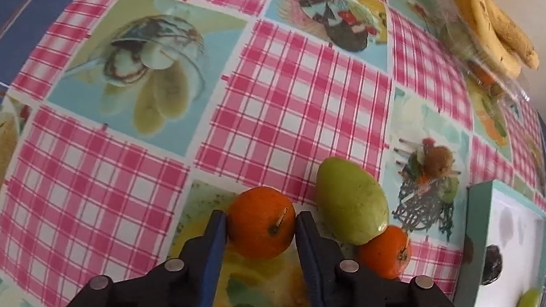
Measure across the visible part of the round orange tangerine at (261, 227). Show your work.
True span ~ 3.6 cm
Opposite edges: (261, 186), (261, 260)
Apparent span = 260 - 186 = 74 px
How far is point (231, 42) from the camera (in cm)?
16.6
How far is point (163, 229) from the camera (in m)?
0.127
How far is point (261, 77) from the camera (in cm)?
16.4
